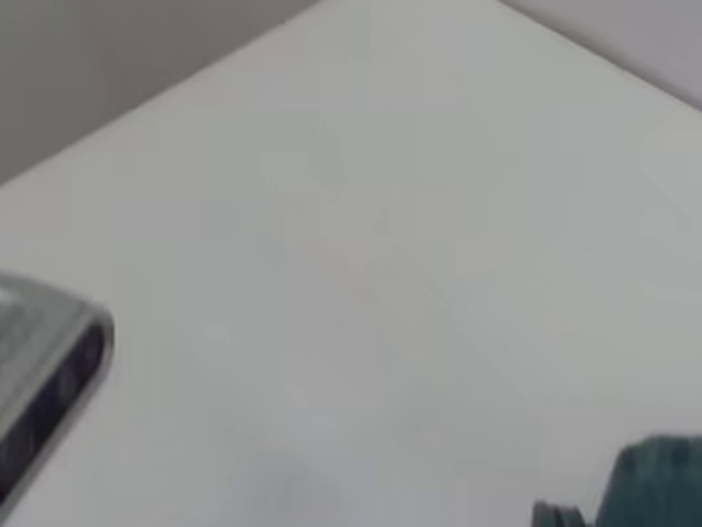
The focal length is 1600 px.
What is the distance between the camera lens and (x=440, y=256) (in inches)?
29.41

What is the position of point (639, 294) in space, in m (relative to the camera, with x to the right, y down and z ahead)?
(0.124, 0.013, 0.684)

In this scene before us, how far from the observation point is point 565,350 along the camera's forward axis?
0.672 m

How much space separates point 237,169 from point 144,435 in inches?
7.42

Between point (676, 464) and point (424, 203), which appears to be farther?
point (424, 203)

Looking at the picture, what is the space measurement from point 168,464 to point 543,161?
23.2 cm

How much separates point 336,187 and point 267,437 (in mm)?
169

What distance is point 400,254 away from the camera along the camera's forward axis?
0.759 metres

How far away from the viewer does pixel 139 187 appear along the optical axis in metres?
0.874

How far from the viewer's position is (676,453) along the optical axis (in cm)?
56.4

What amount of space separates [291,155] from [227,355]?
148 millimetres

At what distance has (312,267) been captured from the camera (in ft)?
2.533

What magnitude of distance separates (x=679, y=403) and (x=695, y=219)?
0.112 metres

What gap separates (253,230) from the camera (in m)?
0.812

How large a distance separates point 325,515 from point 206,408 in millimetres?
98

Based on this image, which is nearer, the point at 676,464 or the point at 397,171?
the point at 676,464

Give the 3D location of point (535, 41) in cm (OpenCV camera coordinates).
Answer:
(9.8, -11.7, 85.7)

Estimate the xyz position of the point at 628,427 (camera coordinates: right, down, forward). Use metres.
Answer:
(0.110, 0.064, 0.627)

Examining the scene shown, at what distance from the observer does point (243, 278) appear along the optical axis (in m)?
0.784

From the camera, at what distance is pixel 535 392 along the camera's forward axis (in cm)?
66.0
